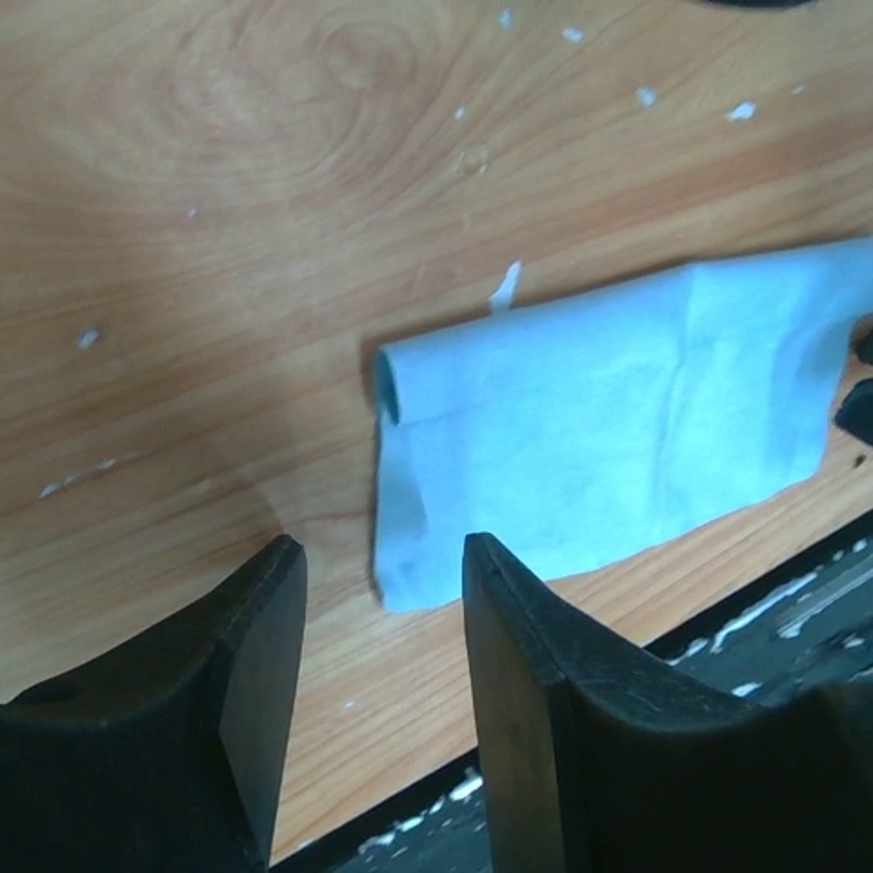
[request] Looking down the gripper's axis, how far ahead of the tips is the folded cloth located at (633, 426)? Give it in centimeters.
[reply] 4
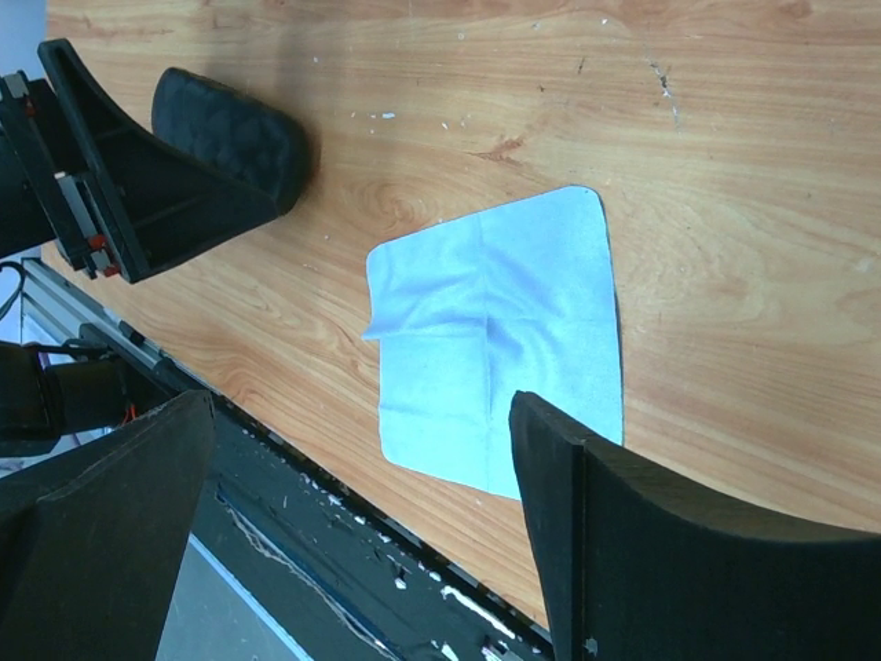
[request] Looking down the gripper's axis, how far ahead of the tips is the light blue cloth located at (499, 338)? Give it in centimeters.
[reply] 9
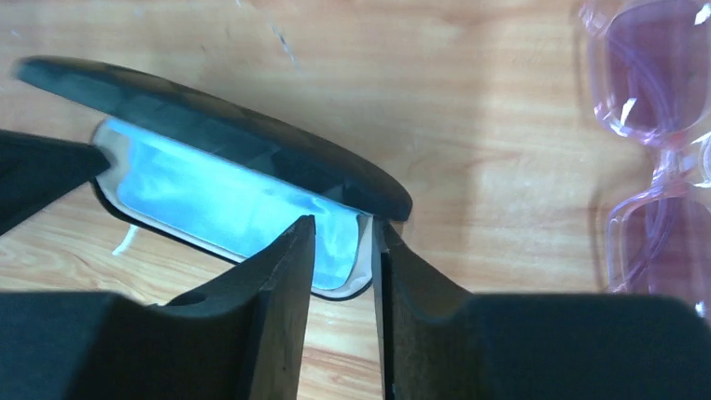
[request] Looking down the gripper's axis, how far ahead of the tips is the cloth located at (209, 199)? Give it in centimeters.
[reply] 4
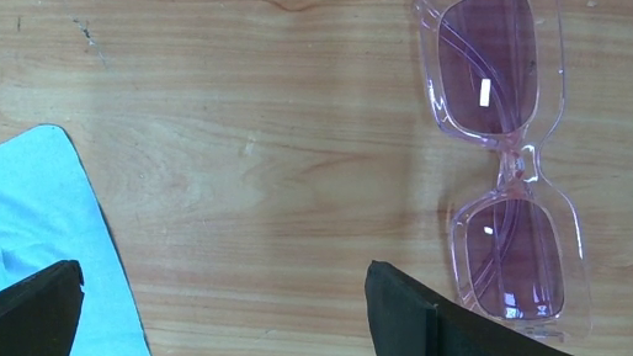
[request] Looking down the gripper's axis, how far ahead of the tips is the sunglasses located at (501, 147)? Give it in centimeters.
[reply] 8
